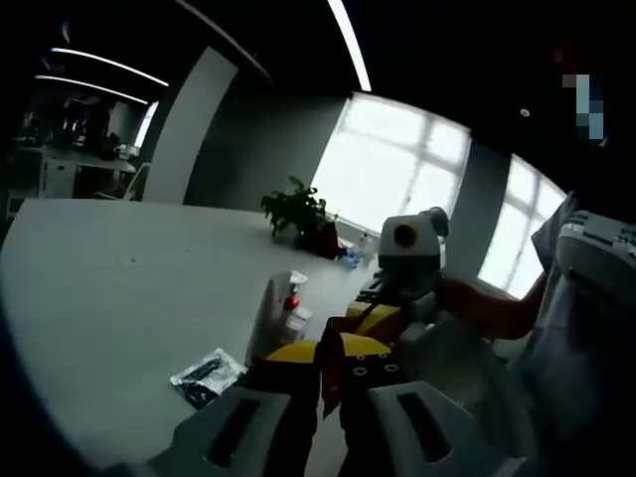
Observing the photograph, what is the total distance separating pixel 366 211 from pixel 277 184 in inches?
48.70

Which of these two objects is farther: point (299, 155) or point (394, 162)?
point (299, 155)

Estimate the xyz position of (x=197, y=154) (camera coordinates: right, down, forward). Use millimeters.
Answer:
(-1782, -1191, 2433)

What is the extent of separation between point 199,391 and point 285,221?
94.3cm

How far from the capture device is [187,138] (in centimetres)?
215.4

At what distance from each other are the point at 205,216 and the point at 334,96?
253.2cm

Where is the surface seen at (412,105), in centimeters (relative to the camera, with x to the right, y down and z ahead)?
(116.2, -171.1, 214.2)

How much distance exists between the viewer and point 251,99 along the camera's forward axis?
2827mm

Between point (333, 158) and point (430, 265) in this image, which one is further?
point (333, 158)

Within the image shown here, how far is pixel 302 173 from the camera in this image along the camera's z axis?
2671 mm

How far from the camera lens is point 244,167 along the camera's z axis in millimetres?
2876

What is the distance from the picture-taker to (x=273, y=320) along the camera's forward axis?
0.261 meters

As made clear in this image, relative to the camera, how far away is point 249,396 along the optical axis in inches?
1.97

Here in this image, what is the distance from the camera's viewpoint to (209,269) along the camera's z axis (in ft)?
1.741

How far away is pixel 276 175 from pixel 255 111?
1237mm

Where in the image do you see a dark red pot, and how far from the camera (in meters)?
(323, 239), 1.189 meters

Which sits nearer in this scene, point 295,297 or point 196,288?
point 295,297

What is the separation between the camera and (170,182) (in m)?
2.224
